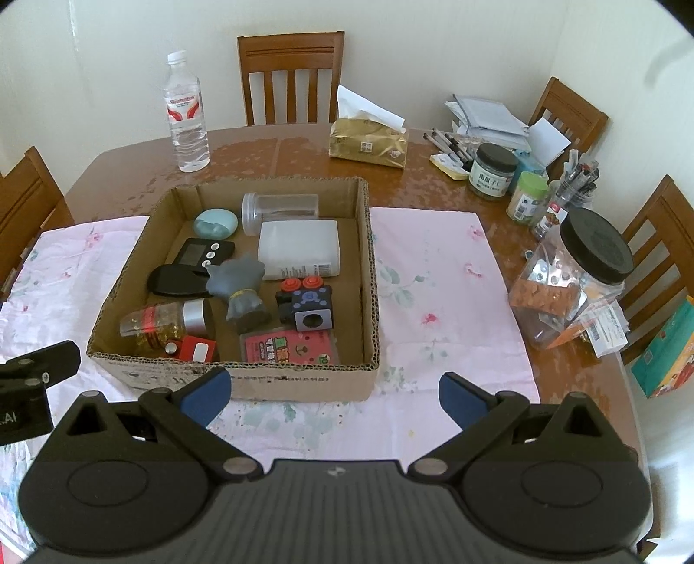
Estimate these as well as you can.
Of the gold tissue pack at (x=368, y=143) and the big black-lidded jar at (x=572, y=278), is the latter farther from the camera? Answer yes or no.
no
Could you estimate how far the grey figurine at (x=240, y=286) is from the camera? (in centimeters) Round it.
29 cm
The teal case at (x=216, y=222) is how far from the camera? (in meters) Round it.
0.37 m
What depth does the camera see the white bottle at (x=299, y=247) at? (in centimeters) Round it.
32 cm
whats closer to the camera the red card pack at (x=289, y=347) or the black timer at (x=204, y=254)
the red card pack
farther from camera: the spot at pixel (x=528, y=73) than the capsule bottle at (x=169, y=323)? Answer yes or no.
yes
